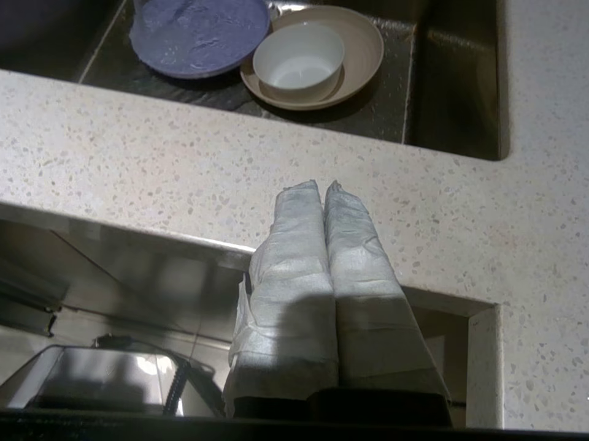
Input: how much further is the beige plate at (362, 45) than the spot at pixel (456, 222) from the cam
Roughly is fine.
Output: Approximately 31cm.
Input: how much further is the purple plate at (199, 33) than the spot at pixel (471, 141) from the cam
Roughly is fine.
Output: Approximately 24cm.
Input: how much further is the bowl at (298, 59) than the spot at pixel (160, 233) from the cam
Roughly is fine.
Output: Approximately 33cm.
Input: how much further is the spot at pixel (100, 188) than the spot at pixel (545, 399) from the cam
Roughly is fine.
Output: Approximately 4cm.
Input: the camera and the spot at pixel (54, 56) less than 33cm apart?
Output: No.
Input: What's the 3D distance the beige plate at (362, 45) to the purple plate at (199, 33)? Roughly is fine.
Output: Approximately 23cm.
